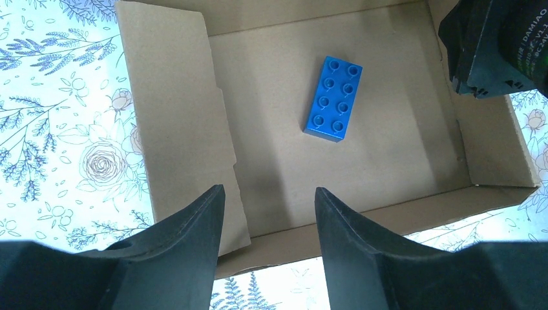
After a quarter turn to the left, which edge would the box near (x=423, y=167) be closer to, the bottom or top?
=> top
Measuring sideways from the box near (x=423, y=167), which edge of the frame, right or left, could a ruler reach in the shortest distance?
=> right
